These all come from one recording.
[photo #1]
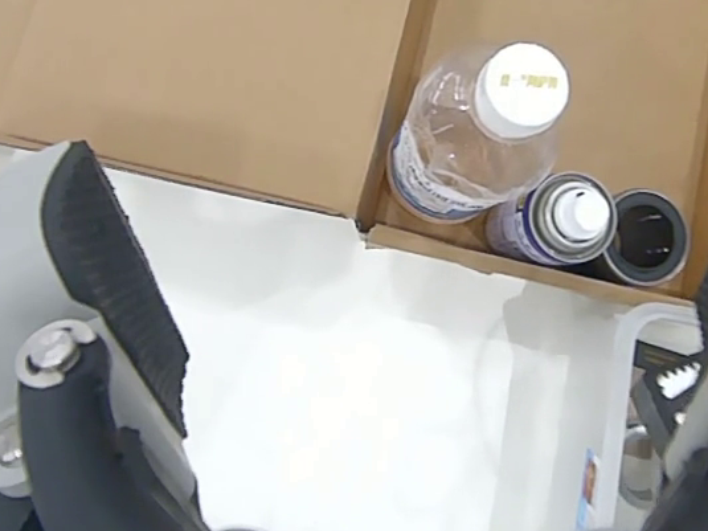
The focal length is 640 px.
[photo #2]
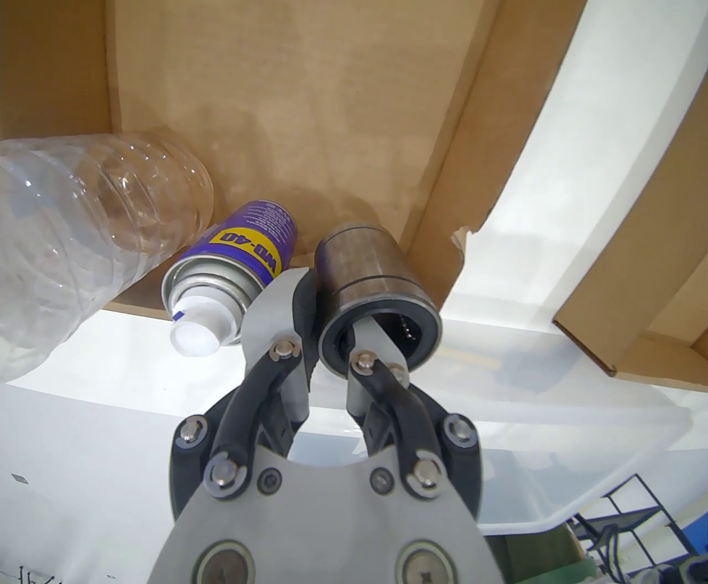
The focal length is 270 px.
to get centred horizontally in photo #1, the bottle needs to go left.
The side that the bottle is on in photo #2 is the left.
